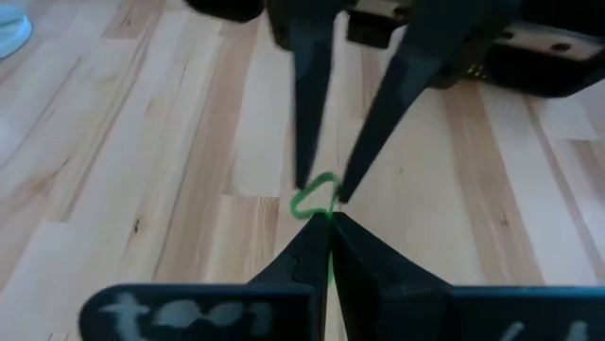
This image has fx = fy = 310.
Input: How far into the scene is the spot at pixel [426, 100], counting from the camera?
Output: Approximately 28.3 cm.
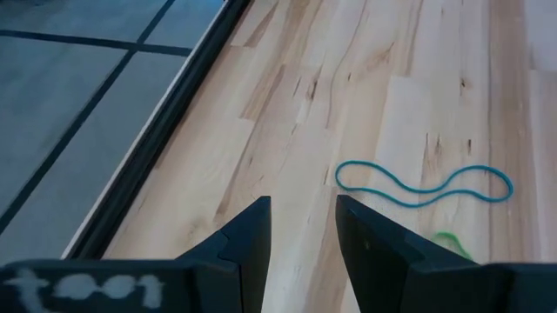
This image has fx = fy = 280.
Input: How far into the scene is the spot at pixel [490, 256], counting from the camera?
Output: Approximately 21.4 cm.
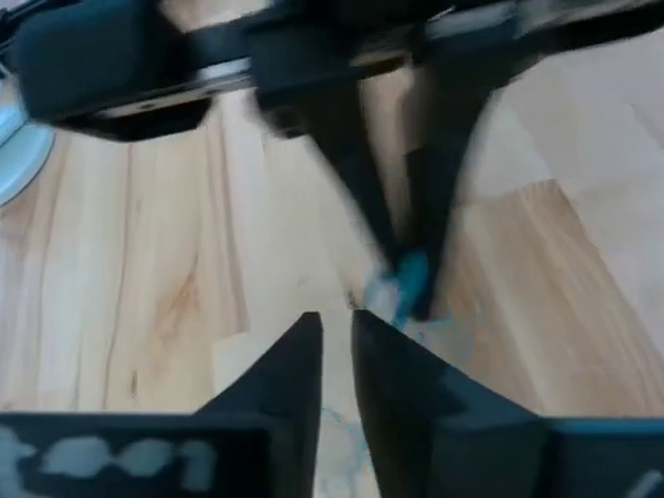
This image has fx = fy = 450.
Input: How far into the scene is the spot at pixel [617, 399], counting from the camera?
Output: Approximately 16.4 cm.
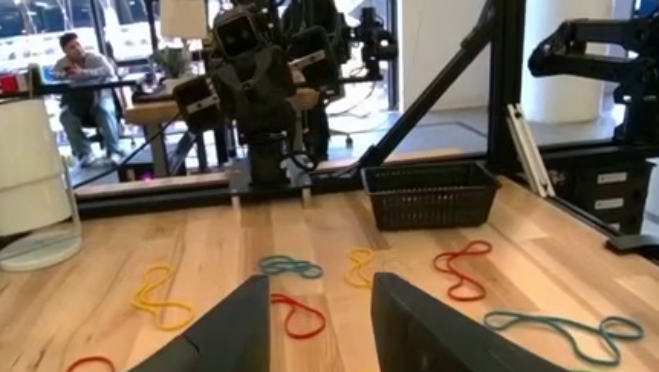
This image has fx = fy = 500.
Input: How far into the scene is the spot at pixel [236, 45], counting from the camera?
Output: Approximately 57.7 cm.
